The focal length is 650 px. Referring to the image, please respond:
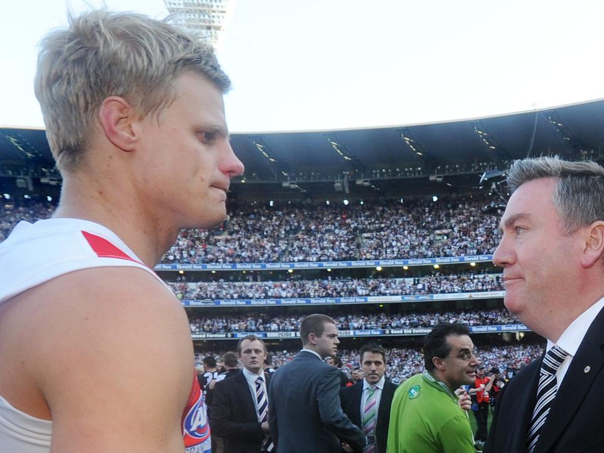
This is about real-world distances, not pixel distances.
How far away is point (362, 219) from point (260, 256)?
7889mm

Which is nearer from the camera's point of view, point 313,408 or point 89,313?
point 89,313

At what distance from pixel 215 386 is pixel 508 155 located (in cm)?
3717

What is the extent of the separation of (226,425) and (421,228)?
38.3 meters

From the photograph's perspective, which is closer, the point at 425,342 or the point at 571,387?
the point at 571,387

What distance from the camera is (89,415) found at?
86 centimetres

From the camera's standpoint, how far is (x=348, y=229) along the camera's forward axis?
45895mm

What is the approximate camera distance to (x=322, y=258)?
144 ft

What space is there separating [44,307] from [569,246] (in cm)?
211

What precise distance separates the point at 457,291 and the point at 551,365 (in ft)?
131

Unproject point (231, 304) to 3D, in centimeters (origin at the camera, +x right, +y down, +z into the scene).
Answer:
(-465, 516, 4288)

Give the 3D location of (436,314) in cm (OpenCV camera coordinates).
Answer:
(896, 587, 4260)

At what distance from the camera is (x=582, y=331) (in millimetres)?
2372

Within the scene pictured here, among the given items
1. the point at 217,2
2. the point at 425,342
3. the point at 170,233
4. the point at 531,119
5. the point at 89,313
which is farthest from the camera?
the point at 217,2

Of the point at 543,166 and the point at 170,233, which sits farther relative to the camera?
the point at 543,166

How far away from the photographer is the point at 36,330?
92cm

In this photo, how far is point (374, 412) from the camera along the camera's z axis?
26.5ft

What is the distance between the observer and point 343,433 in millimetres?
6390

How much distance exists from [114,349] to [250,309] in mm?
44464

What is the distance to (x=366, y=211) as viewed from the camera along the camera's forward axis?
4683cm

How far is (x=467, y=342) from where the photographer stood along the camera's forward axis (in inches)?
230

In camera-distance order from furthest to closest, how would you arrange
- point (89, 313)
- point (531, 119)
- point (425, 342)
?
point (531, 119) → point (425, 342) → point (89, 313)

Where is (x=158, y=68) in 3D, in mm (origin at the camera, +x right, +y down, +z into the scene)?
(-277, -304, 1264)
